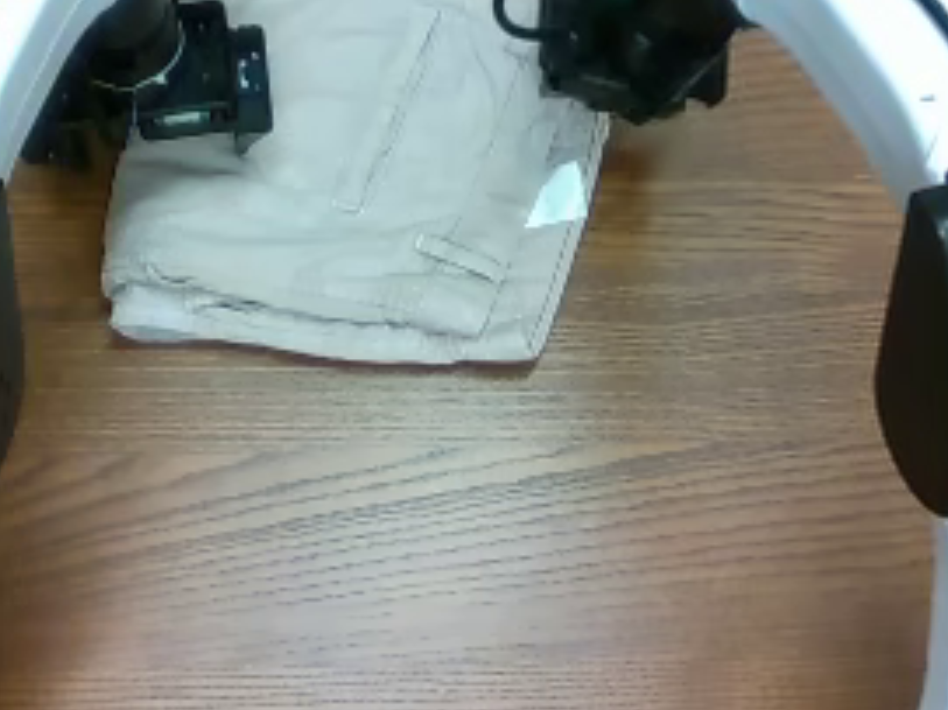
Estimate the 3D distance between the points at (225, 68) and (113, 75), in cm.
6.5
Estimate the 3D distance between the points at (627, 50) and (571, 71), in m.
0.030
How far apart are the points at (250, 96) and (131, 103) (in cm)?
6.6
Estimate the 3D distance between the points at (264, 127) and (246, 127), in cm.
0.9
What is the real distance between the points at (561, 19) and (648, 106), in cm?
7.0
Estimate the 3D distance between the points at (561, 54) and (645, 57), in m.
0.042
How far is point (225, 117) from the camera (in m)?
0.825
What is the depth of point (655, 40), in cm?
78.8
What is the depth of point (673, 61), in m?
0.806
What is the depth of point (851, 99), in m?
0.597
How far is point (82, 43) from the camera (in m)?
0.768
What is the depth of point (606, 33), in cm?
81.3
